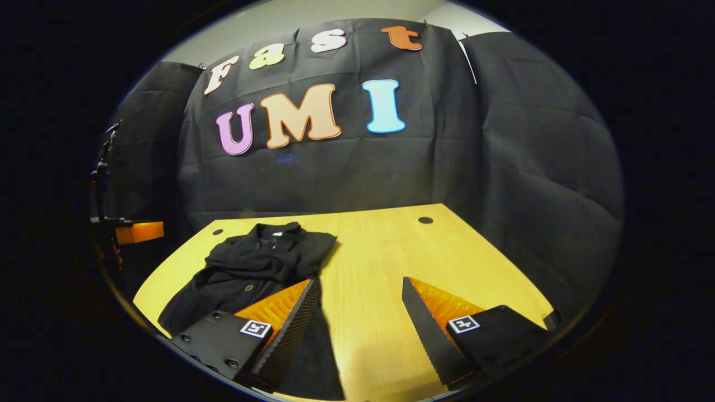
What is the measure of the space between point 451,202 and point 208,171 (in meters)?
1.40

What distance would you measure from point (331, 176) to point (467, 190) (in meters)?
0.68

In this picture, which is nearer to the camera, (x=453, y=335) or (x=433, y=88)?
(x=453, y=335)

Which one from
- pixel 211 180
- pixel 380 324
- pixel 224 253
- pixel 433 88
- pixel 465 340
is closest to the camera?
pixel 465 340

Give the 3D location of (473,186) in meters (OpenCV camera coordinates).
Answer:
(0.616, -0.184, 0.782)

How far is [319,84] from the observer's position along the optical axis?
2.035 ft

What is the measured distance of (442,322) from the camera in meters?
0.08

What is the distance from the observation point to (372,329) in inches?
9.93

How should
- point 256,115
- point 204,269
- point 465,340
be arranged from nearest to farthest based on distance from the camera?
1. point 465,340
2. point 204,269
3. point 256,115

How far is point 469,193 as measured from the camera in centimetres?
80.1

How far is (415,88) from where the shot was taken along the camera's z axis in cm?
59.6

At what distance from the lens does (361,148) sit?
0.76m

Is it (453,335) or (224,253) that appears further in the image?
(224,253)

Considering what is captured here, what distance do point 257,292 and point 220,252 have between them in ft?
0.81

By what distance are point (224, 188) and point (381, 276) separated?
3.369ft

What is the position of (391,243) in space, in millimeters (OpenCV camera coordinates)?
(112, 81, 522)

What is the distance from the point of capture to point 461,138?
2.223 ft

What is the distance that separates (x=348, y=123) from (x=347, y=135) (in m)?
0.07

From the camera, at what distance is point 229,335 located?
5.3 centimetres

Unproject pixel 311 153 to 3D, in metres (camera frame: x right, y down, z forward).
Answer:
(-0.190, -0.340, 0.789)

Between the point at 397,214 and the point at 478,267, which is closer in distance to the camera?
the point at 478,267

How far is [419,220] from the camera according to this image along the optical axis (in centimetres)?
64.5

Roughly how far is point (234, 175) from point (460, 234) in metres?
1.11
